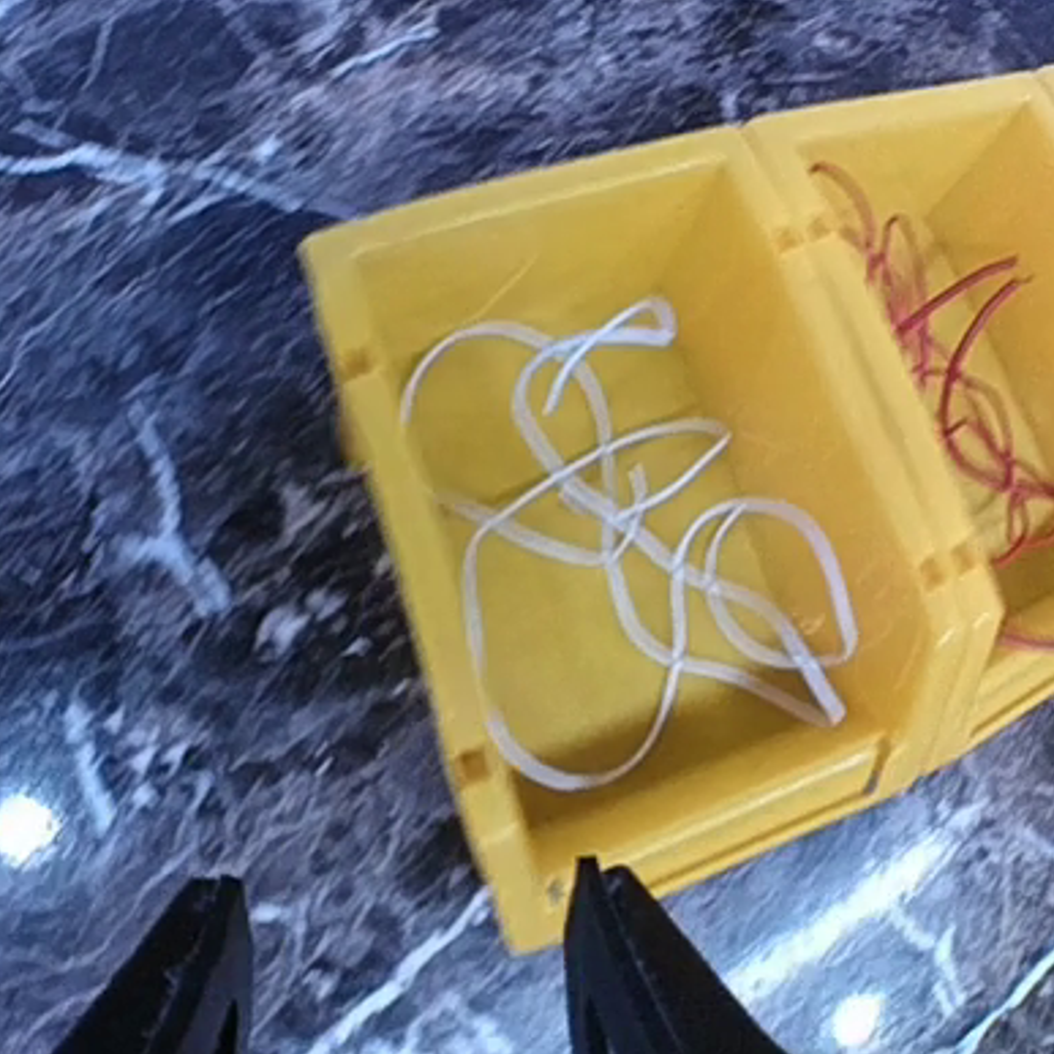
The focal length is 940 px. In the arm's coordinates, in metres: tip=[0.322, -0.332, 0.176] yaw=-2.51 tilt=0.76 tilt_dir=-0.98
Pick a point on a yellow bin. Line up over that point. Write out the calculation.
Yellow bin: pixel (554, 251)
Where the gripper would land: (388, 810)
Offset right in the image ≈ 0.044 m
Offset up in the image ≈ 0.140 m
Image right, in the arm's axes = (cos(yaw), sin(yaw)) = (cos(-2.51), sin(-2.51)) = (-0.807, -0.590)
Image up, in the arm's axes = (-sin(yaw), cos(yaw)) = (0.590, -0.807)
Move = offset right × image right + offset up × image up = 0.044 × (-0.807, -0.590) + 0.140 × (0.590, -0.807) = (0.047, -0.139) m
Target = tip + move = (0.322, -0.332) + (0.047, -0.139) = (0.369, -0.471) m
Distance to move = √(0.047² + (-0.139)²) = 0.147 m
Already lined up (within 0.02 m)? 0.147 ≥ 0.02, so no
